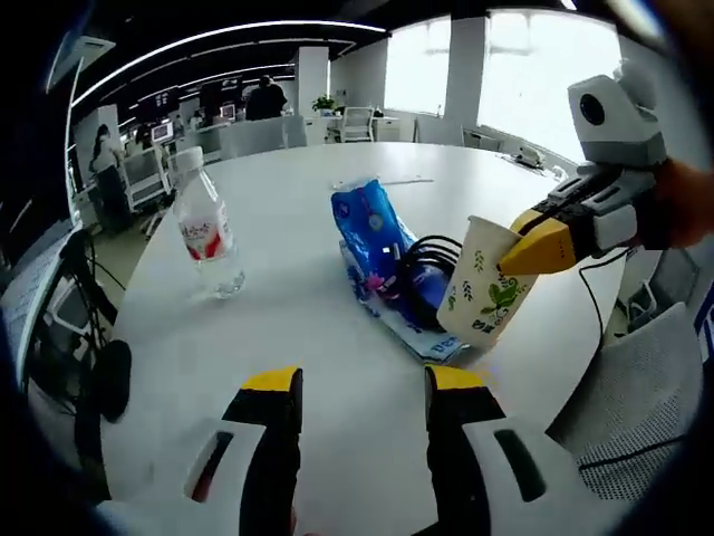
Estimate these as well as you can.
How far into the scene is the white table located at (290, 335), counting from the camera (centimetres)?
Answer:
I'd estimate 22.0 cm.
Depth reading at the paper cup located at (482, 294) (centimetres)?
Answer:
13.7 cm from the camera.
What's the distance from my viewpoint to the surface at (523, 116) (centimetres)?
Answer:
It's roughly 178.0 cm from the lens.
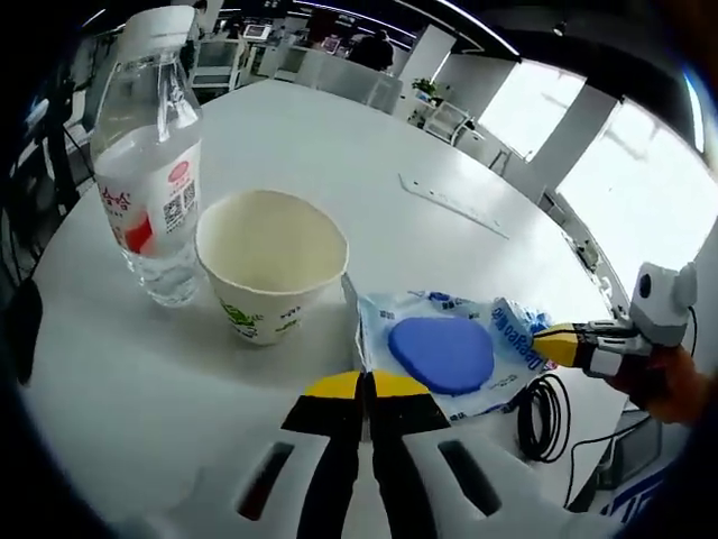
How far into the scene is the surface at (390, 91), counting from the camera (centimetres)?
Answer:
I'd estimate 76.8 cm.
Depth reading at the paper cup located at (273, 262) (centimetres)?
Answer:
14.0 cm from the camera.
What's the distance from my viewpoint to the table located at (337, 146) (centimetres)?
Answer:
It's roughly 38.2 cm from the lens.
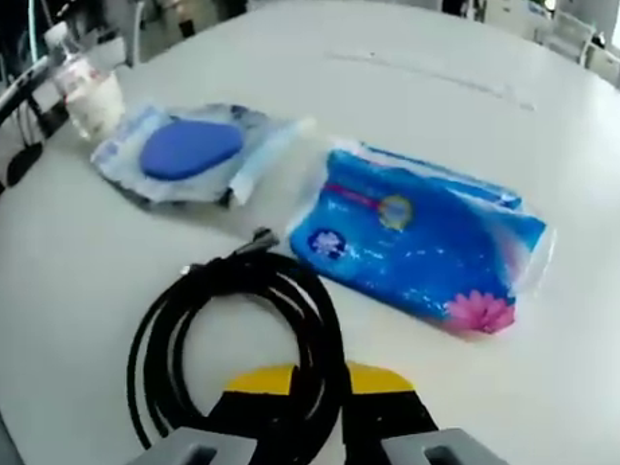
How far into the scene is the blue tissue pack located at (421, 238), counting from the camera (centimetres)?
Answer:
I'd estimate 14.7 cm.
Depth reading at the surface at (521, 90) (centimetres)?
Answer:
27.5 cm from the camera.
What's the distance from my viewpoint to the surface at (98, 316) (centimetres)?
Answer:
It's roughly 14.2 cm from the lens.
